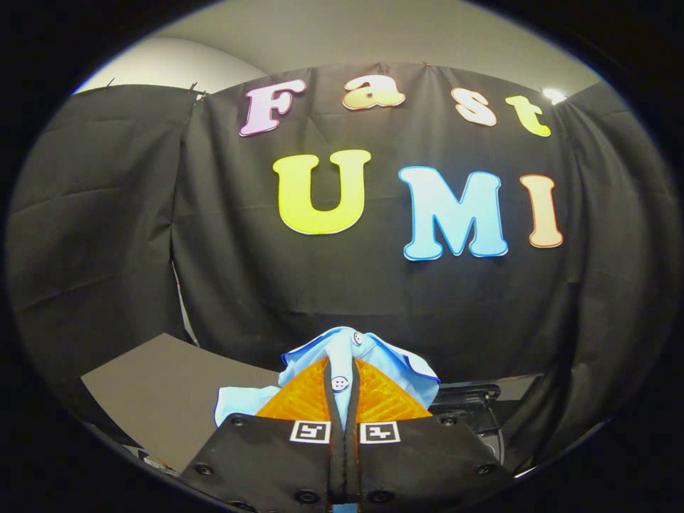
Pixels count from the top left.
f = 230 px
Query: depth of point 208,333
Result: It's 757 millimetres away.
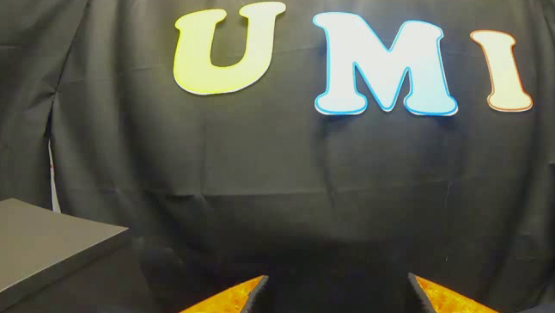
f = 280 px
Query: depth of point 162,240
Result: It's 697 millimetres away.
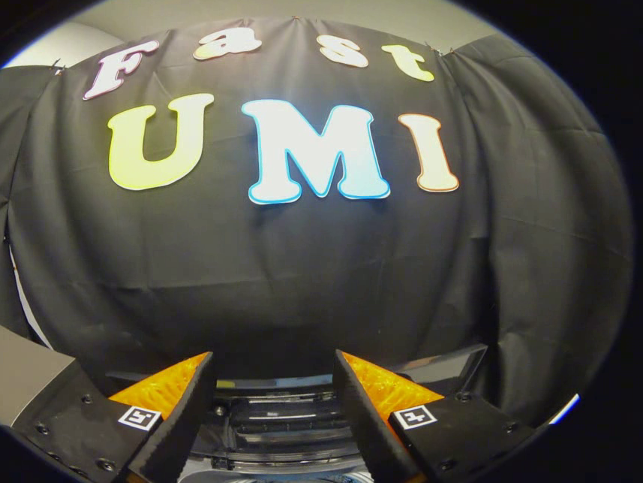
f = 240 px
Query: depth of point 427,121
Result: It's 636 millimetres away.
